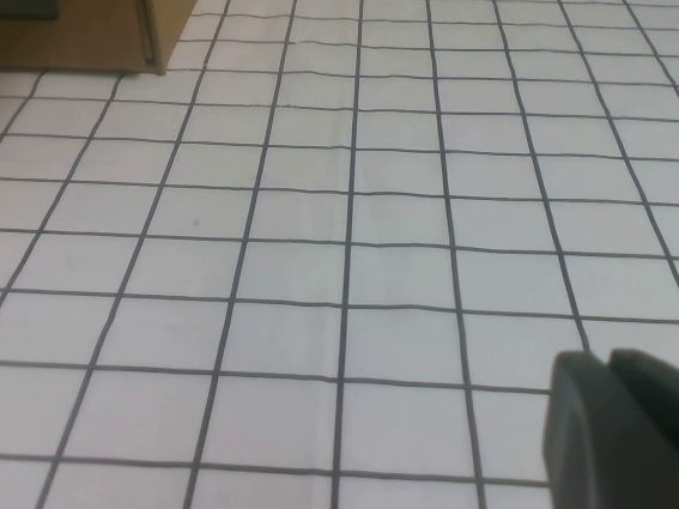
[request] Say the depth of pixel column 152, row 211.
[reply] 0.349 m
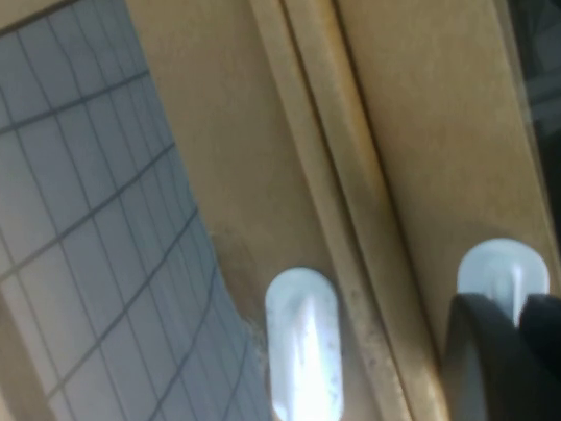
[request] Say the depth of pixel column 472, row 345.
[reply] 0.100 m
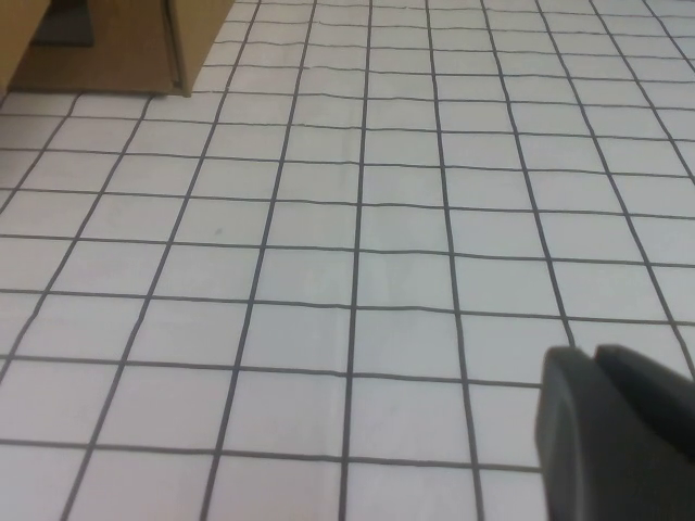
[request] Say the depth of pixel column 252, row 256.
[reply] 0.329 m
